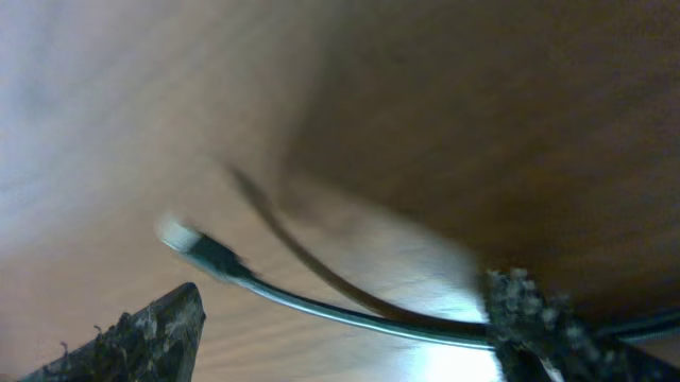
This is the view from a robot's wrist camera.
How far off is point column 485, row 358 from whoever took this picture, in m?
0.100m
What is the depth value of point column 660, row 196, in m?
0.077m
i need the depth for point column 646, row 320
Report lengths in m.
0.082m
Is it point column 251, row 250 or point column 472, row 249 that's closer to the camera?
point column 472, row 249
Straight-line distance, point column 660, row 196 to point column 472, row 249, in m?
0.043m
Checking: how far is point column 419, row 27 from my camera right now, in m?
0.095m
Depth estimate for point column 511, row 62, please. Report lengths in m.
0.086m
